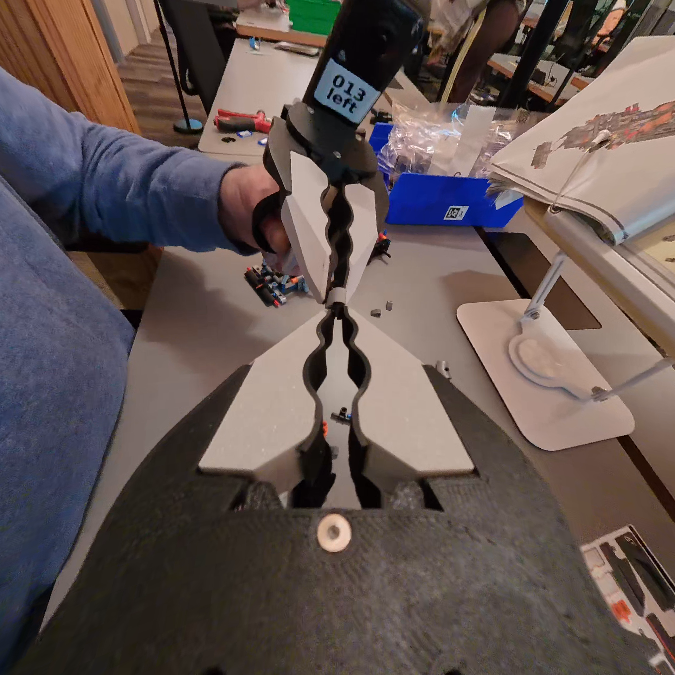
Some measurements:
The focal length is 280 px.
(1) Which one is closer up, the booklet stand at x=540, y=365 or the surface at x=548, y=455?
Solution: The surface at x=548, y=455.
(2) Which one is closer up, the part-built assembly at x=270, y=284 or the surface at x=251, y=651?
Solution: The surface at x=251, y=651.
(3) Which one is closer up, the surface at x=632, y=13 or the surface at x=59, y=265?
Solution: The surface at x=59, y=265.
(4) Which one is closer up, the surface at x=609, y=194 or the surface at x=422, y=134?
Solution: The surface at x=609, y=194.
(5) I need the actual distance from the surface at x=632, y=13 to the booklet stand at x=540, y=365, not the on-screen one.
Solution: Approximately 234.2 inches.
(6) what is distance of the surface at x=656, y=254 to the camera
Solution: Approximately 9.6 inches.
